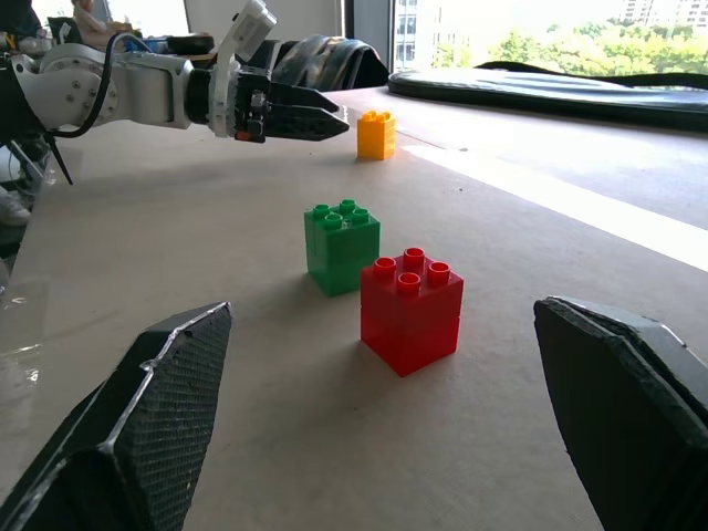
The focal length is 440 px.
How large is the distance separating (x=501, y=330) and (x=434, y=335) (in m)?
0.041

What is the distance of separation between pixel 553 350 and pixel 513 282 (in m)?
0.151

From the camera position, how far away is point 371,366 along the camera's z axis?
18.7cm

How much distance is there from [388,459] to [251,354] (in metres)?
0.079

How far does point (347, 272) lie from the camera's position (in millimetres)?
232

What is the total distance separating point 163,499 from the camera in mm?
66

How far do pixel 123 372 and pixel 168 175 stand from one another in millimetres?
387

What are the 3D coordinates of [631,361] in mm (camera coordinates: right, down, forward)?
(45, 15, 68)

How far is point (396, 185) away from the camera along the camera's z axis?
0.373 meters

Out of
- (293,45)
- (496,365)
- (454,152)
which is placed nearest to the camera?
(496,365)

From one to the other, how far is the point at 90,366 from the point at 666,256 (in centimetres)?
30.4

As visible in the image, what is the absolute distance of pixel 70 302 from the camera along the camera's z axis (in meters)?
0.234

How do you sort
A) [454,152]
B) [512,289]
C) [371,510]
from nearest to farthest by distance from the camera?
[371,510] < [512,289] < [454,152]

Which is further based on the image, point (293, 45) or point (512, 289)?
point (293, 45)

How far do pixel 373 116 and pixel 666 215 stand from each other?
264mm

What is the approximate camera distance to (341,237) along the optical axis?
222 mm

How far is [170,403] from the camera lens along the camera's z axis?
7.0 centimetres

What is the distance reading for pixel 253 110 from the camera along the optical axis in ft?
1.236

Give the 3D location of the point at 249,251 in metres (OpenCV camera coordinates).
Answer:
(-0.063, -0.009, 0.280)

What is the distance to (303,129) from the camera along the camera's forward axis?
401mm

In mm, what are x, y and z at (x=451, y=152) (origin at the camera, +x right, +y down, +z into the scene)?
(106, -115, 445)

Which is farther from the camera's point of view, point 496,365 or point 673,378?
point 496,365

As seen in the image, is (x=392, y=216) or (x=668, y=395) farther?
(x=392, y=216)
